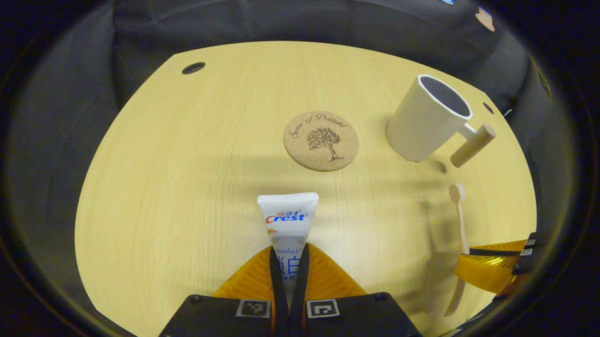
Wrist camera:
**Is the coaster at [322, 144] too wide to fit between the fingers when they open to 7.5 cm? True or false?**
True.

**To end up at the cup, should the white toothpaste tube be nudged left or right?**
right

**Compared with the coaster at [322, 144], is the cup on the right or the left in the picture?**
right

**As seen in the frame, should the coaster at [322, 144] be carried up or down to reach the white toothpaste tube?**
down

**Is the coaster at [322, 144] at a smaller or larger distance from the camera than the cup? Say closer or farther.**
farther

